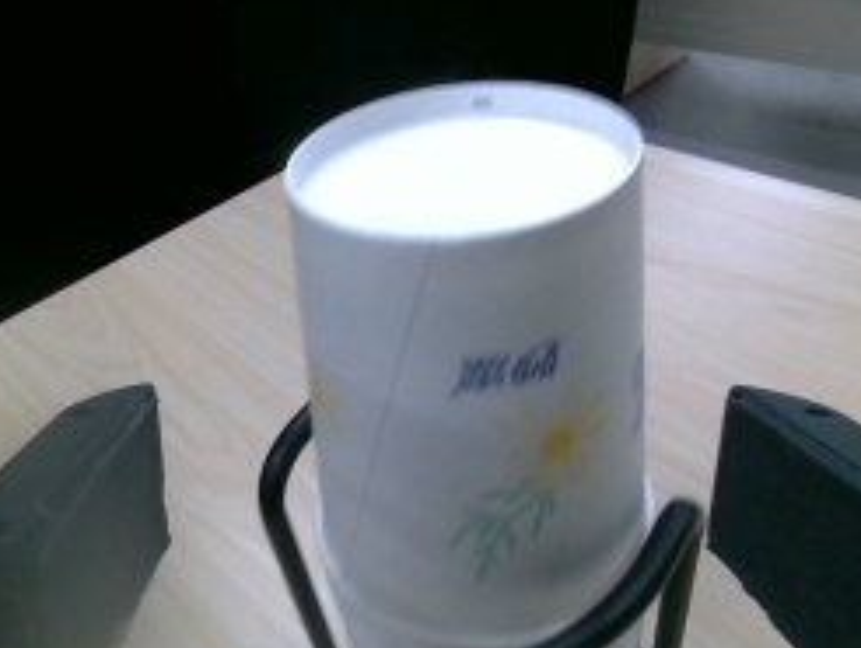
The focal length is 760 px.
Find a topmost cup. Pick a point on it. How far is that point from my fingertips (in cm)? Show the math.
Where the fingertips would meet: at (429, 425), depth ≈ 11.2 cm
Topmost cup: at (467, 183), depth ≈ 10.9 cm
Forward = object depth − fingertip depth = 10.9 − 11.2 = -0.3 cm
Right of the fingertips ≈ 0.5 cm
Down from the fingertips ≈ -3.5 cm
Straight-line distance = √(forward² + right² + down²) = √((-0.3)² + 0.5² + (-3.5)²) = 3.5 cm
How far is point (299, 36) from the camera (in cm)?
100.2
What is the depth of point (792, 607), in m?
0.08
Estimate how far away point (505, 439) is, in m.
0.12
